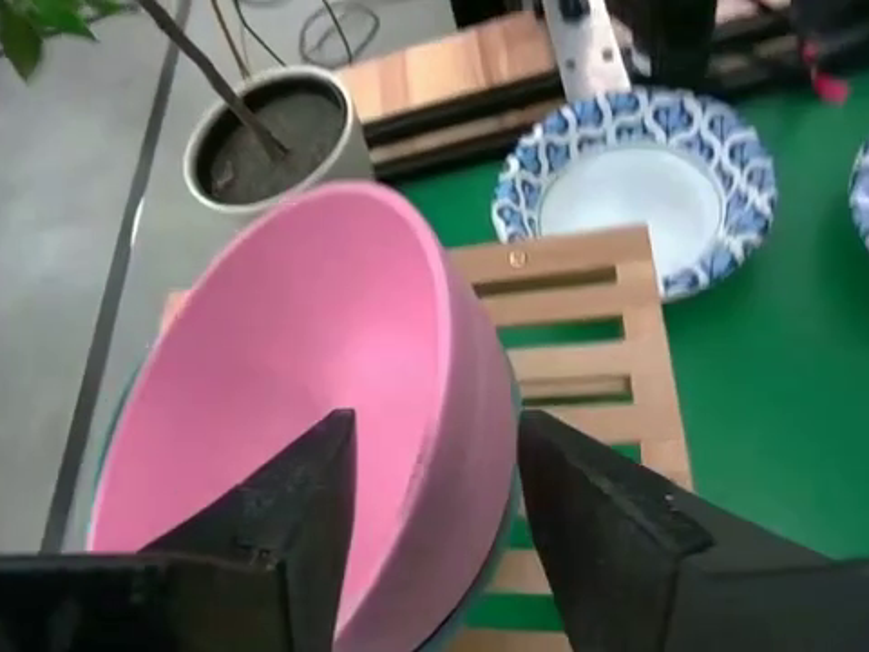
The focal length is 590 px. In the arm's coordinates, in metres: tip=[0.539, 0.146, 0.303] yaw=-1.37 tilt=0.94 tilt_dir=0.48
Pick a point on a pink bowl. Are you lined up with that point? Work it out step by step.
Pink bowl: pixel (334, 319)
Spot straight below the gripper: (580, 603)
Offset right in the picture ~ -0.060 m
Offset up in the picture ~ 0.083 m
Picture right, in the arm's axes = (cos(yaw), sin(yaw)) = (cos(-1.37), sin(-1.37)) = (0.199, -0.980)
Picture up, in the arm's axes = (-sin(yaw), cos(yaw)) = (0.980, 0.199)
Move = offset right * picture right + offset up * picture up = -0.060 * (0.199, -0.980) + 0.083 * (0.980, 0.199) = (0.069, 0.075) m
Target = tip + move = (0.539, 0.146) + (0.069, 0.075) = (0.608, 0.221) m
Length of the move = sqrt(0.069**2 + 0.075**2) = 0.102 m
Lined up (within 0.02 m)? 0.102 >= 0.02, so no
